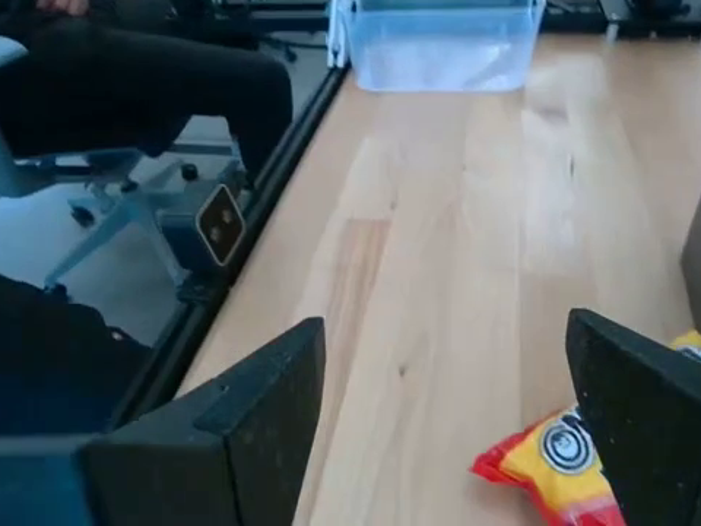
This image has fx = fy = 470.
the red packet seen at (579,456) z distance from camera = 7.4 inches
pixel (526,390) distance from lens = 9.5 inches
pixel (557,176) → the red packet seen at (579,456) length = 9.6 inches
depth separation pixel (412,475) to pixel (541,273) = 3.1 inches
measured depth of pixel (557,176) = 14.4 inches
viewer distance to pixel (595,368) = 3.4 inches
